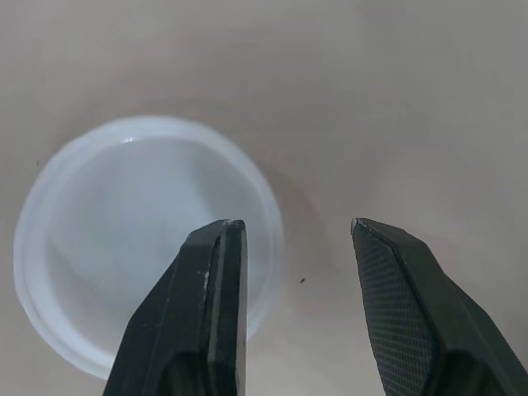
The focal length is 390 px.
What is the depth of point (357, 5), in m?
0.108
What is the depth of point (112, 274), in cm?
9.6
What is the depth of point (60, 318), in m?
0.093
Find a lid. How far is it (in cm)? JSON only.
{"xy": [120, 214], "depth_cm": 9.8}
